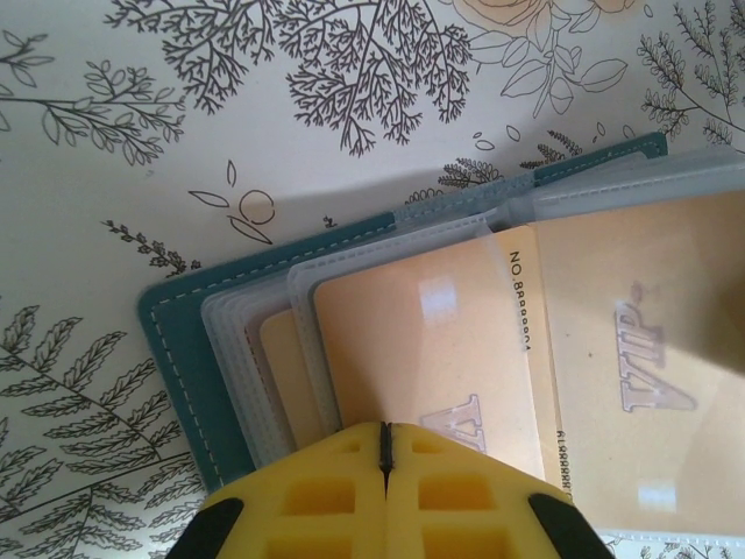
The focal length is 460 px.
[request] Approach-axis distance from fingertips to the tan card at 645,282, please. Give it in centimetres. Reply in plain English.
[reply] Looks like 2.1 cm.
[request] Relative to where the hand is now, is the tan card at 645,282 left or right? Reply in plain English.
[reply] For the tan card at 645,282, it's right.
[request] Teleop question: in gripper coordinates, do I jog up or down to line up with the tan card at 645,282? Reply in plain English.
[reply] Move up.
